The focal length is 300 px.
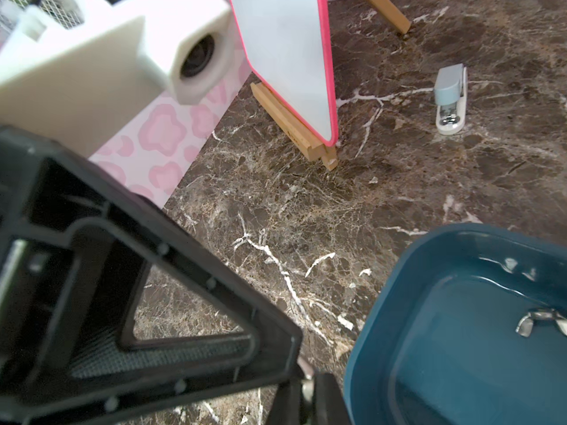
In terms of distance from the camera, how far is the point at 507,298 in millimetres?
219

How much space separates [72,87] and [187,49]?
34mm

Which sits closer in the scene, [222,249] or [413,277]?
[413,277]

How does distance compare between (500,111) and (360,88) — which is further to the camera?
(360,88)

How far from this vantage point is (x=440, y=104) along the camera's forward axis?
11.22 inches

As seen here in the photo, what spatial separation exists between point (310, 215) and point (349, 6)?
371 mm

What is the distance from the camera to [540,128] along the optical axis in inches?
10.27

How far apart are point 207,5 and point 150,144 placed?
0.535 m

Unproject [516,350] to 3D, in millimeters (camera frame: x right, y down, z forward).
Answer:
(170, 94, 202)

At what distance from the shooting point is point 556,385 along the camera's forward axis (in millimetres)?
184

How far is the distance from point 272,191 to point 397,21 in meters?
0.269

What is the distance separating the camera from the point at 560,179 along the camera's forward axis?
23.5 centimetres

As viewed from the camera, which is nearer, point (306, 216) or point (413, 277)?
point (413, 277)

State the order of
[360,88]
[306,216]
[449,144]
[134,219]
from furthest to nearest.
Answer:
[360,88] → [306,216] → [449,144] → [134,219]

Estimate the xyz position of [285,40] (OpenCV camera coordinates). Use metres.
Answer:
(0.003, -0.166, 0.315)

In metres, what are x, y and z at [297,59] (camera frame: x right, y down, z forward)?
(0.016, -0.143, 0.304)

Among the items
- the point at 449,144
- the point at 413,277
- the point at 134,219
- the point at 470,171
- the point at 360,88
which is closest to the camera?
the point at 134,219

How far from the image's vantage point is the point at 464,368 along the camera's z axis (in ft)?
0.704

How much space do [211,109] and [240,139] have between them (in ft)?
0.453

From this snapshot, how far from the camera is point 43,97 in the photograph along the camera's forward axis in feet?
0.259

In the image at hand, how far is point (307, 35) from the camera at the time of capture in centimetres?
26.4

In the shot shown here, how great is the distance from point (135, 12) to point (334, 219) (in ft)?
0.923

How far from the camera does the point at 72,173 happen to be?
0.066m
